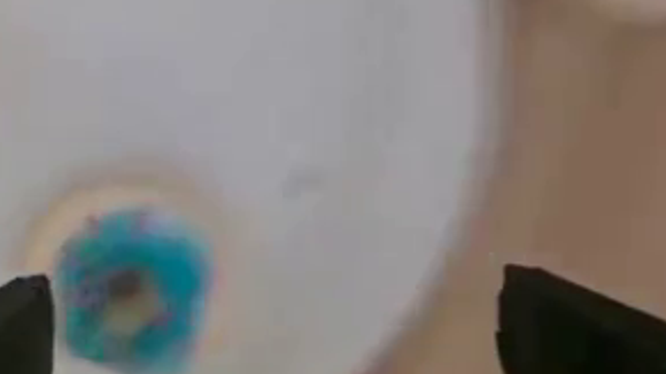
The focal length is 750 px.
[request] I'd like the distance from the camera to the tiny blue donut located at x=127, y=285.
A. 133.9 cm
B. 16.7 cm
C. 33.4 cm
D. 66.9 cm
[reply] B
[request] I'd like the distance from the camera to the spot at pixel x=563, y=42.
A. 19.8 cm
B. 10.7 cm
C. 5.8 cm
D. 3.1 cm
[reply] A
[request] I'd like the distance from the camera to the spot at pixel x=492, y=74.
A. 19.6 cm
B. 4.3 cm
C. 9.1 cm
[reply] A
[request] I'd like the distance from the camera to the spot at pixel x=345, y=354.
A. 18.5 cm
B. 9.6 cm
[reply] A
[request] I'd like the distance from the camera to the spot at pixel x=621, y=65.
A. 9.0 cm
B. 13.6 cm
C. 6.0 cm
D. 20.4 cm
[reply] D
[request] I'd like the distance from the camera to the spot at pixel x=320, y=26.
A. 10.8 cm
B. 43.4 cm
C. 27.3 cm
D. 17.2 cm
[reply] D
